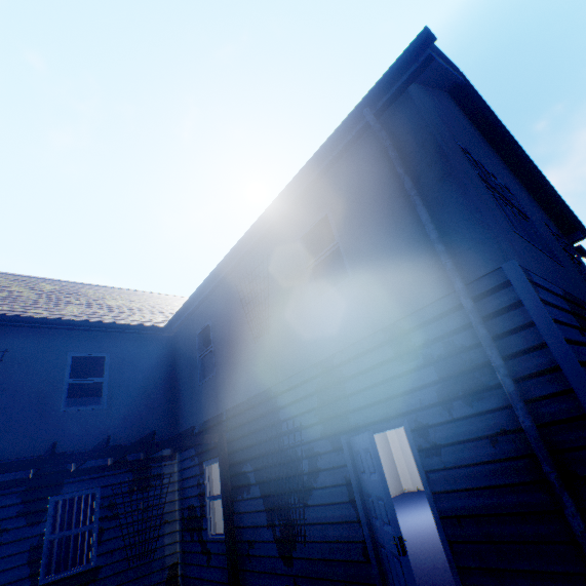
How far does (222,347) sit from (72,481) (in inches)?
188

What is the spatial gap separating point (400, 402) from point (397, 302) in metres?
1.36

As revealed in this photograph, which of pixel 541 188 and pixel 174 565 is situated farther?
pixel 541 188

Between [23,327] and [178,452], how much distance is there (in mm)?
5442

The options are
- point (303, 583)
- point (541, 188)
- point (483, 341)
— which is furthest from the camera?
point (541, 188)

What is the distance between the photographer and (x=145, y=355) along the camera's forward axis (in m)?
10.7

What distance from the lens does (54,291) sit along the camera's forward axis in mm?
12617

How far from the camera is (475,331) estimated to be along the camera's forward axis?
378 cm

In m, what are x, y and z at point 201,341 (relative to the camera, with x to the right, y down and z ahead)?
(-2.73, 1.44, 9.99)

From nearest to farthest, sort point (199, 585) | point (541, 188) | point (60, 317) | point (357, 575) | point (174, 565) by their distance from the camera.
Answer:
point (357, 575)
point (199, 585)
point (174, 565)
point (60, 317)
point (541, 188)

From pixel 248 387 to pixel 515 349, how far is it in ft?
17.5

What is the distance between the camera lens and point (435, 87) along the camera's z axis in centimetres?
787

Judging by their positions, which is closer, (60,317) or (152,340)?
(60,317)

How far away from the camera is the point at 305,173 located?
618 cm

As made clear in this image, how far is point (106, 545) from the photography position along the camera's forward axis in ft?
26.6

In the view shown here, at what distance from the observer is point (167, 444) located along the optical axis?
698 cm

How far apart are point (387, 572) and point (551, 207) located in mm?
12157

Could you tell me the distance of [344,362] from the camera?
5281 millimetres

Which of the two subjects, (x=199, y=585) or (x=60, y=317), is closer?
(x=199, y=585)

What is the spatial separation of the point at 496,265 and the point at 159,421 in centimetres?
987

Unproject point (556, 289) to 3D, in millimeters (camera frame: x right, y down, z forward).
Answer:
(3719, -47, 4524)

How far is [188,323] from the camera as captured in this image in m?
10.6

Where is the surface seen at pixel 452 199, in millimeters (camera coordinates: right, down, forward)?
(2088, -1227, 4212)
